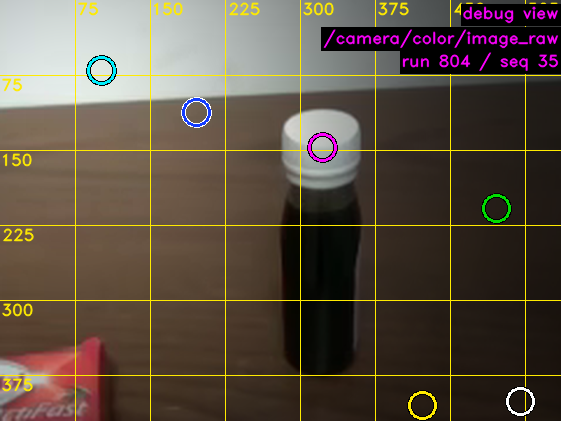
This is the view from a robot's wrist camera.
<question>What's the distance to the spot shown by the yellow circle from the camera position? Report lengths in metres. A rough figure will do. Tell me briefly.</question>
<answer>Its depth is about 0.33 m.</answer>
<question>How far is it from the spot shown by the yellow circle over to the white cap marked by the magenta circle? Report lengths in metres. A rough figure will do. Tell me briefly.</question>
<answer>Best guess: 0.12 m.</answer>
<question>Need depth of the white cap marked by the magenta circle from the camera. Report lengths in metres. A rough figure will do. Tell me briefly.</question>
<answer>The camera is 0.29 m from the white cap marked by the magenta circle.</answer>
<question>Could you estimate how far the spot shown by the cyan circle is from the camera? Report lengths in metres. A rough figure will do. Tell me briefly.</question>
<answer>Somewhere near 0.61 m.</answer>
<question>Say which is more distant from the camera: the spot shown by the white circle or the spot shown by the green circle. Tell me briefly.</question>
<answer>The more distant is the spot shown by the green circle.</answer>
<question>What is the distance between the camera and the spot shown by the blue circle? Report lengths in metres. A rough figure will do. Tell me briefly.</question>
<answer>The depth is 0.59 m.</answer>
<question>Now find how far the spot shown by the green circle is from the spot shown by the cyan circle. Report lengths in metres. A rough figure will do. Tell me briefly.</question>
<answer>Looks like 0.33 m.</answer>
